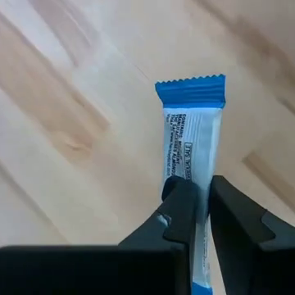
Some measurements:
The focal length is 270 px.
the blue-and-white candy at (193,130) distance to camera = 104 millimeters.
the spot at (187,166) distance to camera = 106 millimeters.
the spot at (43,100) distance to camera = 211 millimeters.
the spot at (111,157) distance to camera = 194 millimeters.
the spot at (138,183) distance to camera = 188 millimeters.
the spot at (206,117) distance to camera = 101 millimeters.
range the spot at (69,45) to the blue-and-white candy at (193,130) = 141 millimeters.
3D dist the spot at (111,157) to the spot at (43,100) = 70 millimeters.
